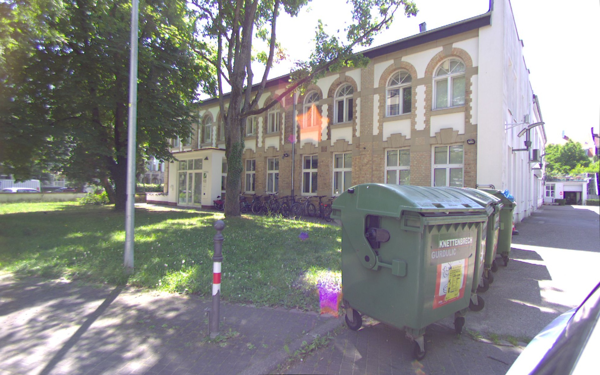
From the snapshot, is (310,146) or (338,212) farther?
(310,146)

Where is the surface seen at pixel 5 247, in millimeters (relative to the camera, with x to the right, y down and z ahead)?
(-5780, 1205, 6168)

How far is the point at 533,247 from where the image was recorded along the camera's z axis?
783 centimetres

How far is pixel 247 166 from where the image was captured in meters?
21.1

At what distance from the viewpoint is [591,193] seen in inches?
1985

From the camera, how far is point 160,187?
3372 centimetres

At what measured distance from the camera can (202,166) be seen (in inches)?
791

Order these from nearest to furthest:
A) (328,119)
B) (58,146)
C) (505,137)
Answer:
(505,137) → (58,146) → (328,119)

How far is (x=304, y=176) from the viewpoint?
17735 millimetres

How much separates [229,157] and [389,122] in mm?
7341

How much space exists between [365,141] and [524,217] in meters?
10.4

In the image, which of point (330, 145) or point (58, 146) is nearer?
point (58, 146)

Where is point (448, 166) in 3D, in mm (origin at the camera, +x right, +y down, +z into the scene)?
(6222, -685, 12645)

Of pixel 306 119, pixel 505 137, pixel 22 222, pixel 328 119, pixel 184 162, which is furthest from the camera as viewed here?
pixel 184 162

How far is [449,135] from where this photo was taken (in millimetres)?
12332

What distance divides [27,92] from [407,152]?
16307 millimetres

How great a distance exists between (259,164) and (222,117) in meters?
6.59

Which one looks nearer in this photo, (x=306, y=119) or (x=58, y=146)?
(x=58, y=146)

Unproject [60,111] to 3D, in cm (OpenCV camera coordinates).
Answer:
(-975, -290, 1283)

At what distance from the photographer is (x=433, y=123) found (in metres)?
12.9

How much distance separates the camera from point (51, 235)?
25.6 ft

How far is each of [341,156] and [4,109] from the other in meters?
14.2

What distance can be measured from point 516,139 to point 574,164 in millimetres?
81793
